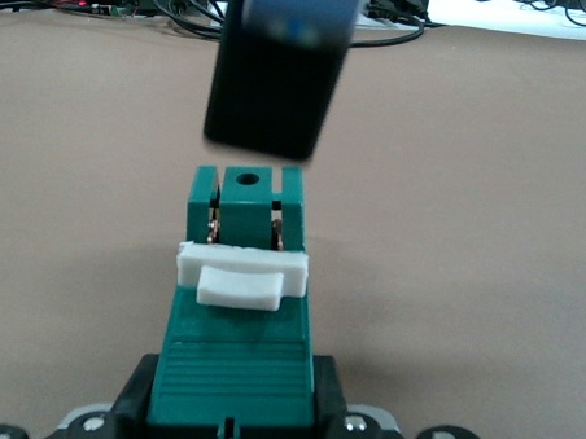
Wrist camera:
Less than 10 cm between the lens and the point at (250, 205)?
No.

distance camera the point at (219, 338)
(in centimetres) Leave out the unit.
14.3

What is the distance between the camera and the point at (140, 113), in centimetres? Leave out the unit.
34.9

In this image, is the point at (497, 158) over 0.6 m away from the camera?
No.

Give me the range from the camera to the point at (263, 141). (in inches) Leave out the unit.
5.4

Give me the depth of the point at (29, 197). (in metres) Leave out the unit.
0.256

